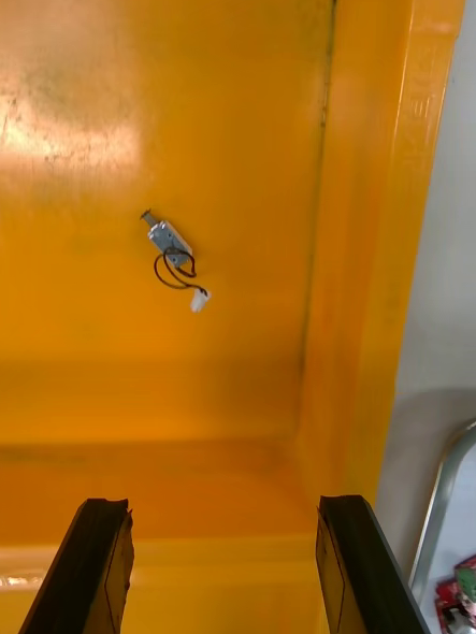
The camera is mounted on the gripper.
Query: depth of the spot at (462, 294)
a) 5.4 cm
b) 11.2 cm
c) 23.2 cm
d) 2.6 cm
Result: c)
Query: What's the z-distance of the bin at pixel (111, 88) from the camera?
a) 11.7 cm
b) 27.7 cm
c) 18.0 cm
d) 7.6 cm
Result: c)
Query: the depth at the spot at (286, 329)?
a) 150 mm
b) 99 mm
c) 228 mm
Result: c)
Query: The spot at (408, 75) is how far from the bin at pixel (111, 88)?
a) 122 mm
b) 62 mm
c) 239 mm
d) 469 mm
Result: a)
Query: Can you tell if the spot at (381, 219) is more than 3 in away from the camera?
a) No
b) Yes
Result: b)
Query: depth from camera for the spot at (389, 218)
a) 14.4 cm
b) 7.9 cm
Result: a)
